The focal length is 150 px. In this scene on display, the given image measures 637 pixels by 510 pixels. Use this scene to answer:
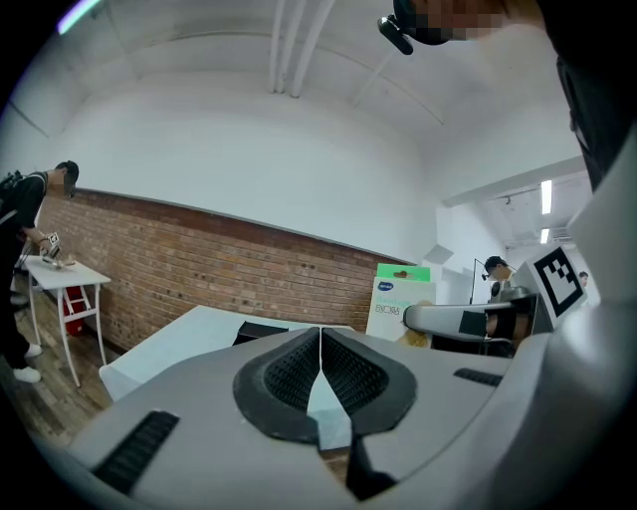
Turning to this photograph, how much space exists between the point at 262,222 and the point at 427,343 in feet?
3.341

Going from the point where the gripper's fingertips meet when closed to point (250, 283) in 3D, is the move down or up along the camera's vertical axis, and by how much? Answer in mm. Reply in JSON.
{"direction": "down", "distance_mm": 153}

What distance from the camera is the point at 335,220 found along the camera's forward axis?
1.117 m

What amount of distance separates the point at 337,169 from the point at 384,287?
4.054 ft

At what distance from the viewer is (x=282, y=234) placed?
3.647 ft

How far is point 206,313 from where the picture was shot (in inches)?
31.16

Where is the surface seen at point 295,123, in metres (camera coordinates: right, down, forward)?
(-0.208, -1.139, 1.046)

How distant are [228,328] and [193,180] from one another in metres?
0.983

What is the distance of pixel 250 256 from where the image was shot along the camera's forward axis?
1027 millimetres

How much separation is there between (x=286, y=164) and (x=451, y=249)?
5.960 feet

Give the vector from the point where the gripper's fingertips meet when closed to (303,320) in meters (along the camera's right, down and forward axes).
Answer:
(-0.135, 0.462, 1.013)

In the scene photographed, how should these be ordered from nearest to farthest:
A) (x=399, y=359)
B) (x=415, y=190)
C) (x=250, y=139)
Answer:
(x=399, y=359) < (x=250, y=139) < (x=415, y=190)

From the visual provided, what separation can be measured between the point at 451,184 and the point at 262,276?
207.0 centimetres

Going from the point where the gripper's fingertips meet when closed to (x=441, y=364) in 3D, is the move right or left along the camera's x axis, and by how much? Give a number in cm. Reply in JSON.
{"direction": "right", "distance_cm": 5.3}

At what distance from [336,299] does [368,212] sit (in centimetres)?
78.6

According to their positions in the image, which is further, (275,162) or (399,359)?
(275,162)

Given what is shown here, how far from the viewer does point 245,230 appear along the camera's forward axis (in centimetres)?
102.3

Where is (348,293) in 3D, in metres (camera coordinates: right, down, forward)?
(0.258, 0.337, 1.273)

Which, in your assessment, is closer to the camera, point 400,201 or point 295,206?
point 295,206

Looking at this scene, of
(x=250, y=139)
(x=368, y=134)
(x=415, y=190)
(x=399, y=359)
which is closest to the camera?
(x=399, y=359)

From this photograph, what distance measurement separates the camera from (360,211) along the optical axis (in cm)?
119.7

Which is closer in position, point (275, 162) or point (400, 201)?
point (275, 162)

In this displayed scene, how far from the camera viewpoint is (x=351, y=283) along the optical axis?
1290 millimetres

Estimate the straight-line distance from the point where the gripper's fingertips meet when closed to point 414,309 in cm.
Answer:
9.7

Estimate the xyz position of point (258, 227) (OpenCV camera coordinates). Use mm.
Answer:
(-449, -200, 1054)

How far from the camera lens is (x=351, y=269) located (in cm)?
129.6

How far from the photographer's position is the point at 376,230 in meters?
1.242
